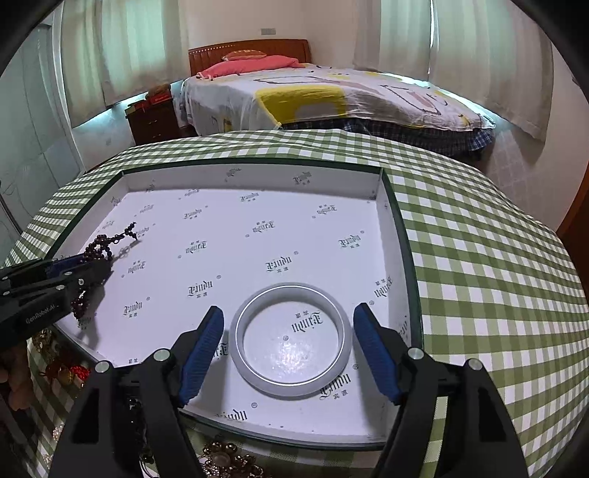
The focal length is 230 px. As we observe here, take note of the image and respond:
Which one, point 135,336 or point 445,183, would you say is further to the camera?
point 445,183

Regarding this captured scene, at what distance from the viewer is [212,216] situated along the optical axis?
0.200 meters

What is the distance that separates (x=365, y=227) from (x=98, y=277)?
0.779 feet

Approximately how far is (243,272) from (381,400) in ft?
0.401

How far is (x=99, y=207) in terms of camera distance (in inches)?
8.19

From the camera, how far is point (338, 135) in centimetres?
36.8

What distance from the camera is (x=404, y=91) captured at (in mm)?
646

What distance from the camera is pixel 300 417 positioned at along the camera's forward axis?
0.093 metres

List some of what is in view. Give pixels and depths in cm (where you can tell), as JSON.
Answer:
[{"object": "white bangle", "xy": [290, 338]}, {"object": "bed", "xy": [331, 99], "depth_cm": 41.9}]

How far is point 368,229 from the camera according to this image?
180 mm

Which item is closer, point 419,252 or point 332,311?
point 332,311

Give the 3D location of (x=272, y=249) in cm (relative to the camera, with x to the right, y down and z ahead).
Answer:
(-1.1, -0.2, 17.0)

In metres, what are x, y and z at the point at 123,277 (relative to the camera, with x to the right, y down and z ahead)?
(-0.141, 0.022, 0.157)

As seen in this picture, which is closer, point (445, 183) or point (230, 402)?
point (230, 402)

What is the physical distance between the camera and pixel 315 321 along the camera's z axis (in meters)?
0.130

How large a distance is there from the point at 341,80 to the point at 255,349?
32.32 inches

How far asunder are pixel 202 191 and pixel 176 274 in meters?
0.112

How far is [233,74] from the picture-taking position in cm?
138.2
